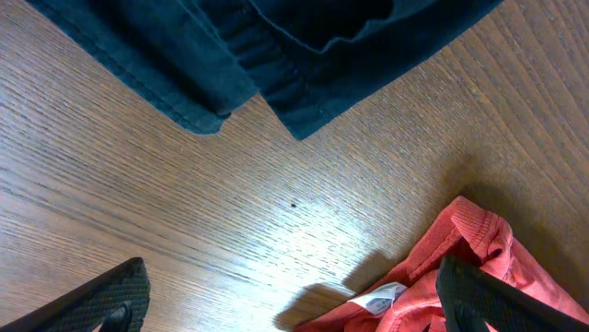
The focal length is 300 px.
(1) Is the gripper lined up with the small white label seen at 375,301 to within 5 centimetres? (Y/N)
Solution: N
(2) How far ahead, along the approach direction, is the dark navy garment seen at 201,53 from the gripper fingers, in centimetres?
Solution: 2.5 centimetres
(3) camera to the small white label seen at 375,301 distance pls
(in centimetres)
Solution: 20.3 centimetres
